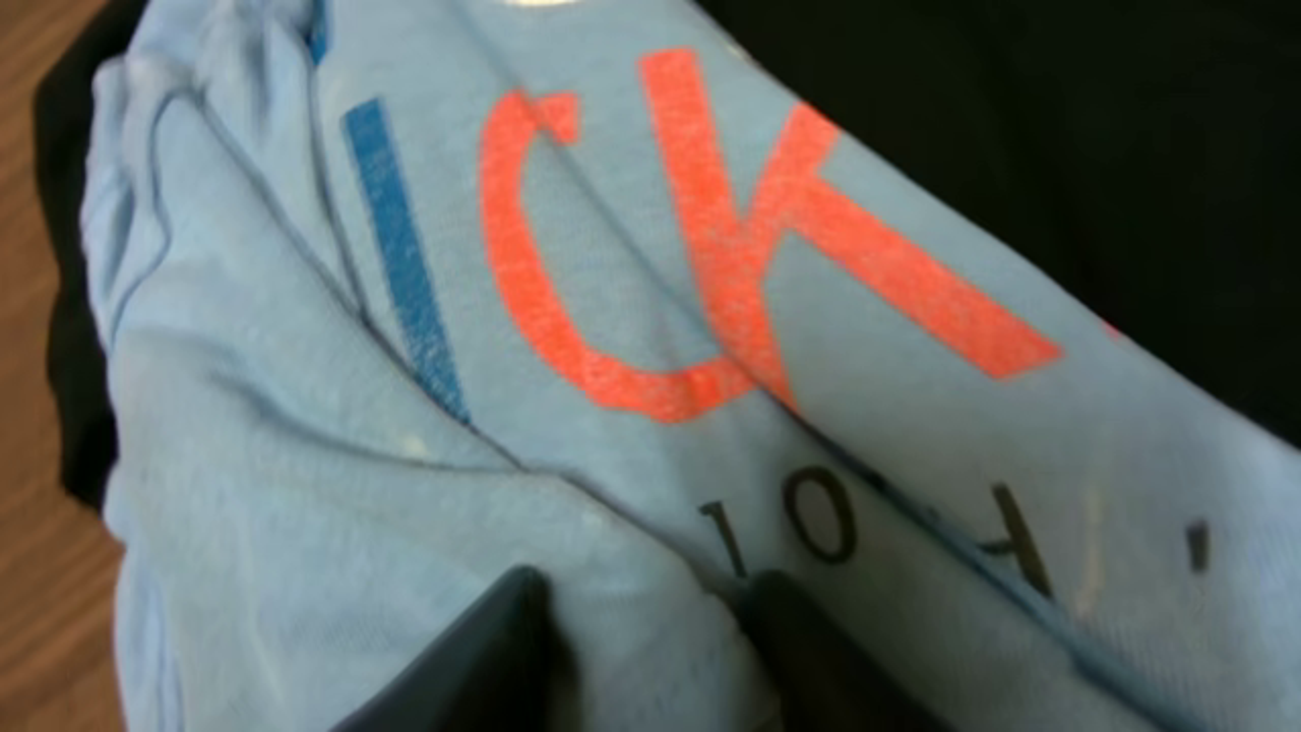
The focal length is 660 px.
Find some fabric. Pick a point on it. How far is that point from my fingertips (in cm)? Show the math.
Where the fingertips would meet: at (643, 606), depth: about 9.5 cm
Fabric: at (499, 263), depth: about 9.5 cm
Ahead = object depth - fingertip depth = 9.5 - 9.5 = 0.0 cm
Right of the fingertips: about -2.1 cm
Down from the fingertips: about -4.9 cm
Straight-line distance = sqrt(ahead^2 + right^2 + down^2) = sqrt(0.0^2 + (-2.1)^2 + (-4.9)^2) = 5.3 cm
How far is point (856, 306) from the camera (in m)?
0.083
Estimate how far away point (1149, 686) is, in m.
0.071
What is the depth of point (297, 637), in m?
0.099
